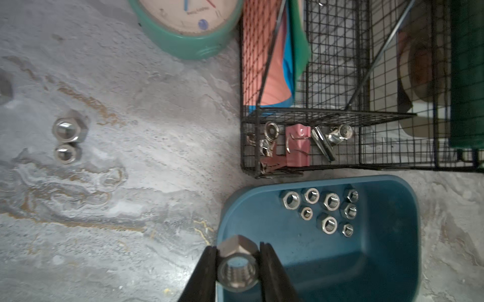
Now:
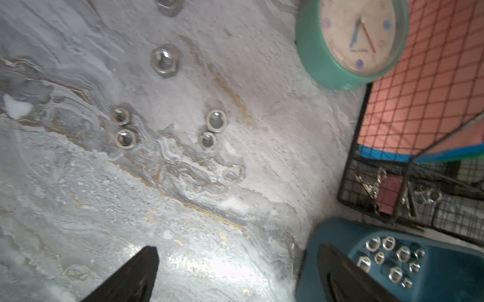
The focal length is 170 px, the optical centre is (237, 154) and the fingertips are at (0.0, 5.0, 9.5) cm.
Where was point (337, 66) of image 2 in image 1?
[175, 36]
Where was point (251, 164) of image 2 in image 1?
[131, 162]
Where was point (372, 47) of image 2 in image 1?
[210, 2]
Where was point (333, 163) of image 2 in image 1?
[225, 134]
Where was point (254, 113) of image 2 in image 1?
[117, 110]
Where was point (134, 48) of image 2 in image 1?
out of view
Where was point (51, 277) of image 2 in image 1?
out of view
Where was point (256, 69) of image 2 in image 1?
[104, 65]
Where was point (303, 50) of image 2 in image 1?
[146, 30]
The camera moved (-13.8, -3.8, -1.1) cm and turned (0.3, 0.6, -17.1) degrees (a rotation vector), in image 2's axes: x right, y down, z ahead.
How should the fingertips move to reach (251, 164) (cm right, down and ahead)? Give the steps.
In image 1: (131, 162)
Lens distortion: small
Without the rotation = (131, 162) rotated by (-0.3, -0.6, 17.1) degrees = (131, 131)
Disparity in x = 131 - 251 = -120 px
Pixels from centre = 131 - 237 = -106 px
Depth = (focal length × move right - pixels from centre × move ahead) / disparity = (170 × (-13.8) - (-106) × (-1.1)) / (-120) = (-2346 - 116.6) / (-120) = -2462.6 / (-120) = 20.5 cm
Right of the camera = (x - centre x) × depth / focal length = (251 - 237) × 20.5 / 170 = 1.7 cm
Down from the camera = (y - centre y) × depth / focal length = (164 - 154) × 20.5 / 170 = 1.2 cm
From the fingertips = (right, down, depth) - fingertips = (1.7, 1.2, 20.5) - (0.0, 5.0, 9.5) = (1.7, -3.8, 11.0) cm
Would the fingertips close on that exact spot? no
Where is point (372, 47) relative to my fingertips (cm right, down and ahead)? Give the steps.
In image 1: (210, 2)
Lens distortion: small
Without the rotation = (210, 2) rotated by (-0.3, -0.6, 17.1) degrees = (254, 2)
Disparity in x = 254 - 372 = -118 px
Pixels from centre = 254 - 237 = 17 px
Depth = (focal length × move right - pixels from centre × move ahead) / disparity = (170 × (-13.8) - 17 × (-1.1)) / (-118) = (-2346 - (-18.7)) / (-118) = -2327.3 / (-118) = 19.7 cm
Right of the camera ≈ 15.8 cm
Down from the camera ≈ -11.7 cm
From the fingertips = (right, down, depth) - fingertips = (15.8, -11.7, 19.7) - (0.0, 5.0, 9.5) = (15.8, -16.7, 10.2) cm
Would the fingertips close on that exact spot? no
